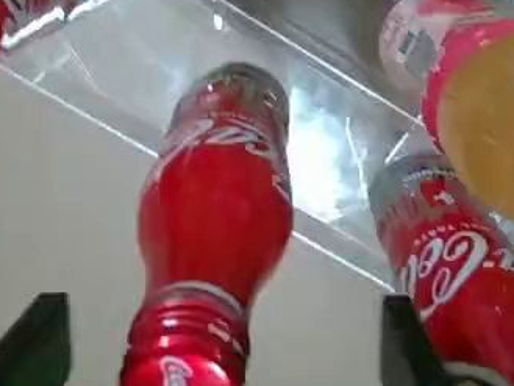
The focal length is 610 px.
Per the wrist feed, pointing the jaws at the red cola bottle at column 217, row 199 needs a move up.
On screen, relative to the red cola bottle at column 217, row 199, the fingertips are lower.
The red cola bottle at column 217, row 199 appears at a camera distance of 17.5 cm.
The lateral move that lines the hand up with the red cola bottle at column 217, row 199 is 0.4 cm to the left.
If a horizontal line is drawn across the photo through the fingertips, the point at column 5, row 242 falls above it.
